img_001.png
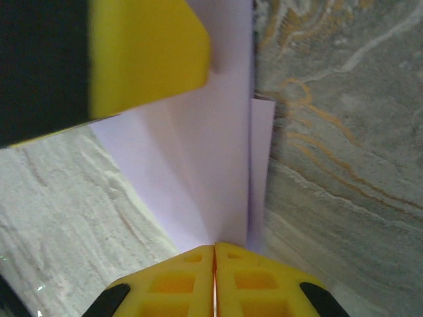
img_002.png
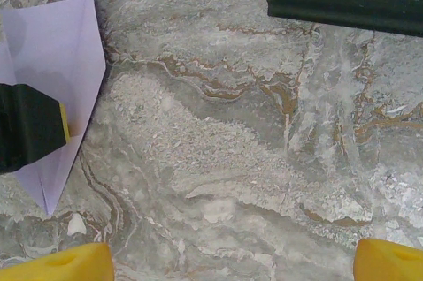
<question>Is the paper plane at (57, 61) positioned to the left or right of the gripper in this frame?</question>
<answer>left</answer>
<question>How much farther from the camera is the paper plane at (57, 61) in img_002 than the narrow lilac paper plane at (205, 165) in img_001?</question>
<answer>24.8 cm</answer>
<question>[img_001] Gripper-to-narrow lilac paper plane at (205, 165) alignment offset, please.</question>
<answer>0.4 cm to the left, then 3.0 cm up</answer>
